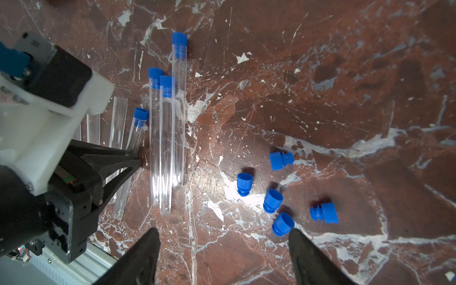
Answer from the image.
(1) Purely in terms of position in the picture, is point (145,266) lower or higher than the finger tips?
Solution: lower
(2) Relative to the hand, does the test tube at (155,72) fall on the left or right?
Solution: left
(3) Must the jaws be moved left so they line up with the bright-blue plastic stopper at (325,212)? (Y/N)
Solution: N
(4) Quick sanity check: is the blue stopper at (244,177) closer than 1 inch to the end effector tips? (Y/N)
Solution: N
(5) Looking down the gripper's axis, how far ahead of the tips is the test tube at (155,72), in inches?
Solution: 5.0
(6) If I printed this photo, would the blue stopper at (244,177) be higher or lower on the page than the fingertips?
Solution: higher
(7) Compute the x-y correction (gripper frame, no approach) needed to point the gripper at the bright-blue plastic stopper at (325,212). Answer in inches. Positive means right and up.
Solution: 3.5, -1.0
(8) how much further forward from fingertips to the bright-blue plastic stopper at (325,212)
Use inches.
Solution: 1.5
